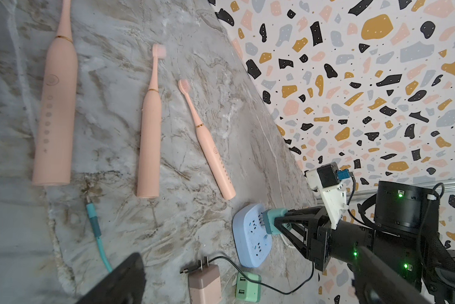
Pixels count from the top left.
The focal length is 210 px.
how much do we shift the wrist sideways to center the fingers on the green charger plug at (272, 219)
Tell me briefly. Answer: Just about 51 millimetres right.
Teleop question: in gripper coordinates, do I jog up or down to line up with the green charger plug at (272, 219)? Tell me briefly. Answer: Go down.
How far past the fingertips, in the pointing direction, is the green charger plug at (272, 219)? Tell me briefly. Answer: The green charger plug at (272, 219) is 232 millimetres ahead.
